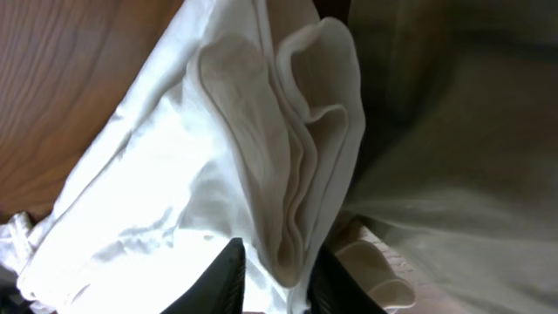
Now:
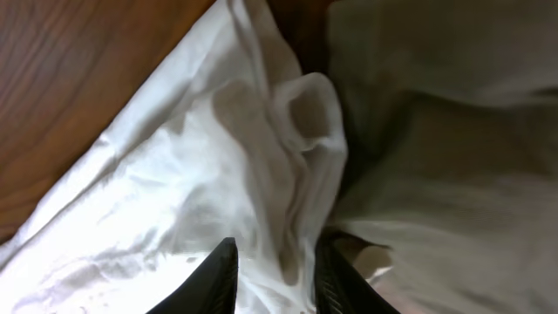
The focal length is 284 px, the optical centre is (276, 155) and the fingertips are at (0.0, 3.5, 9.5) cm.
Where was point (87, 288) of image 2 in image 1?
[115, 262]
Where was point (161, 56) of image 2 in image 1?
[171, 15]
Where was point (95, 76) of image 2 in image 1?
[109, 46]
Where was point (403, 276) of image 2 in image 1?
[438, 265]
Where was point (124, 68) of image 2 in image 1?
[135, 34]
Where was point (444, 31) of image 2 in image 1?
out of view
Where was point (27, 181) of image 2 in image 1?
[58, 159]
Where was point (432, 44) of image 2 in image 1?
out of view
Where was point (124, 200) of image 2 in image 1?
[140, 176]
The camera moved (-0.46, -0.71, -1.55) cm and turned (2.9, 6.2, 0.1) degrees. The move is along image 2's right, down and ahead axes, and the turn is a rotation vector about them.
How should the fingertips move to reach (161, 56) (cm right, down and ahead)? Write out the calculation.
Match in image 1: (171, 15)
Lens distortion: small
Corrected for the turn = (171, 15) rotated by (-2.9, -6.2, -0.1) degrees = (137, 27)
Shift in y = 27 - 56 = -29 px
Pixels from centre = 27 - 155 = -128 px
Depth = (focal length * move down - pixels from centre * move ahead) / shift = (284 * (-0.71) - (-128) * (-1.55)) / (-29) = (-201.64 - 198.4) / (-29) = -400.04 / (-29) = 13.8 cm
Right of the camera = (x - centre x) * depth / focal length = (161 - 276) * 13.8 / 284 = -5.6 cm
Down from the camera = (y - centre y) * depth / focal length = (56 - 155) * 13.8 / 284 = -4.8 cm
From the fingertips = (right, down, depth) - fingertips = (-5.6, -4.8, 13.8) - (0.0, 3.5, 9.5) = (-5.6, -8.3, 4.3) cm
Is that point where the fingertips would close? no
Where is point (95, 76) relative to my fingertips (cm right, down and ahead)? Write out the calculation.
Match in image 1: (109, 46)
Lens distortion: small
Corrected for the turn = (109, 46) rotated by (-2.9, -6.2, -0.1) degrees = (68, 55)
Shift in x = 68 - 95 = -27 px
Pixels from centre = 68 - 276 = -208 px
Depth = (focal length * move right - pixels from centre * move ahead) / shift = (284 * (-0.46) - (-208) * (-1.55)) / (-27) = (-130.64 - 322.4) / (-27) = -453.04 / (-27) = 16.8 cm
Right of the camera: about -10.8 cm
Down from the camera: about -4.8 cm
From the fingertips = (right, down, depth) - fingertips = (-10.8, -4.8, 16.8) - (0.0, 3.5, 9.5) = (-10.8, -8.3, 7.3) cm
Is that point where the fingertips would close? no
